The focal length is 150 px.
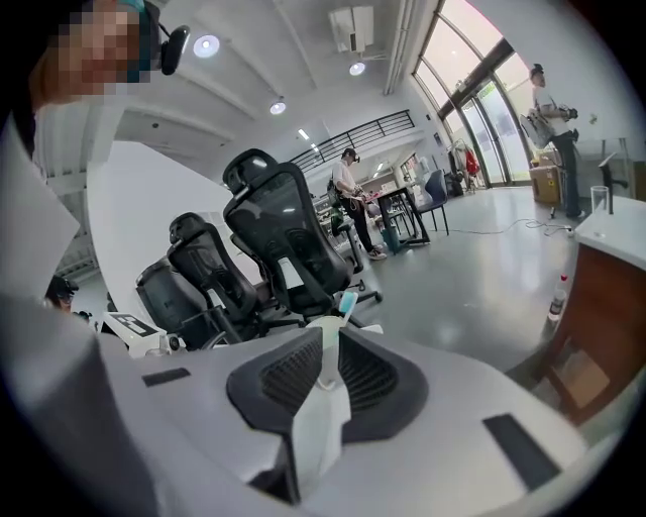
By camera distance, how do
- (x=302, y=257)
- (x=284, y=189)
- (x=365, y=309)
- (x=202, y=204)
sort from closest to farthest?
(x=284, y=189) → (x=302, y=257) → (x=365, y=309) → (x=202, y=204)

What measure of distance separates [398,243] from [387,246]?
0.329 meters

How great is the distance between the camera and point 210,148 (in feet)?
14.683

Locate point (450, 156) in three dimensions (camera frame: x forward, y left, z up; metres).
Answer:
(3.212, -3.529, 2.820)

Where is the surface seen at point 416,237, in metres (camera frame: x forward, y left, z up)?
(1.901, -1.201, 0.216)

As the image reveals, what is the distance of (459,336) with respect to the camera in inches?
21.38

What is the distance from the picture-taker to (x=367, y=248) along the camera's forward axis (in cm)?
214.5

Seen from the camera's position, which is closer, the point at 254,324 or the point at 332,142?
the point at 254,324

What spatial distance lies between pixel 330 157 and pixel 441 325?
20.281ft

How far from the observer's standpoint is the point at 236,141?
15.993 feet

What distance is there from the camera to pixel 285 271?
732mm

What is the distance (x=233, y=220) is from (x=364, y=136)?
20.435ft

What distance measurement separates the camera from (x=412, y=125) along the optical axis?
424.3cm

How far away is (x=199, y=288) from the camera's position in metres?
0.865

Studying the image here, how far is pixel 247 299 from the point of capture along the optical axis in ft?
2.964

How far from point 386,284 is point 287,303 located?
0.912m

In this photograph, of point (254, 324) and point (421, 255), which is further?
point (421, 255)

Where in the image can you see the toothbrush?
(348, 304)
